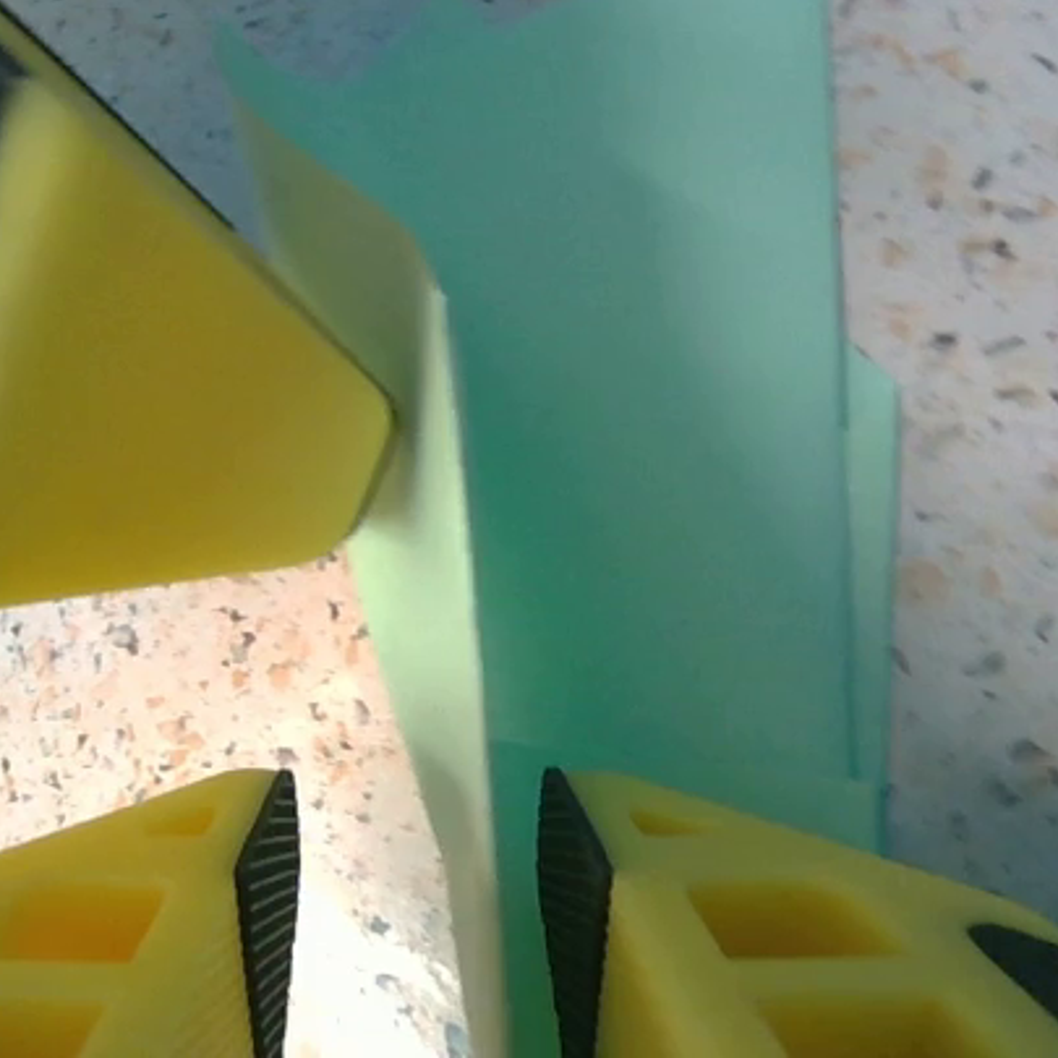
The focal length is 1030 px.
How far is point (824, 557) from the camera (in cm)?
10.3
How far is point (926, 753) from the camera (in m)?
0.094
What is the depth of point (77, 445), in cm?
6.6
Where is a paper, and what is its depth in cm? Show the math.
Pixel: (612, 576)
Opposite edges: (353, 554), (892, 450)
Span in the image = sqrt((892 - 353)^2 + (554 - 450)^2) = 549 px
Physical span ≈ 6.3 cm
Depth = focal length * physical span / span in the image = 1030 * 6.3 / 549 = 11.8 cm
